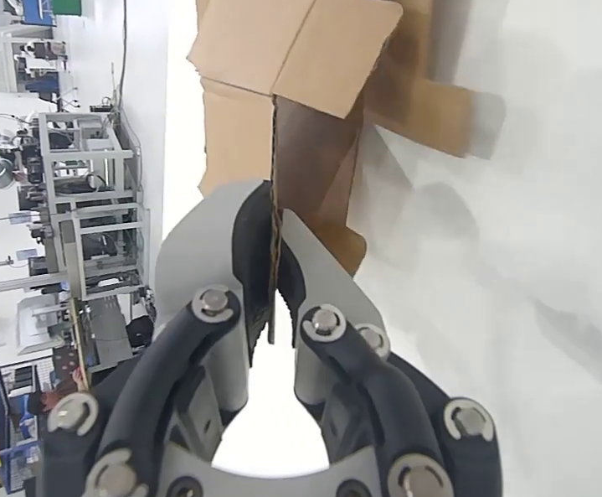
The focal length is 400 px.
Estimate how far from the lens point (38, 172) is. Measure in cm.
roughly 331 cm
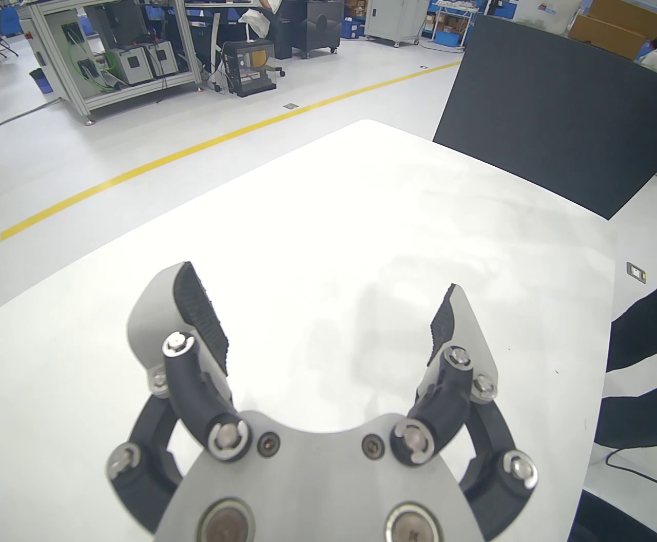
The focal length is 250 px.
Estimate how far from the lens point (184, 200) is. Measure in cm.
roughly 142 cm
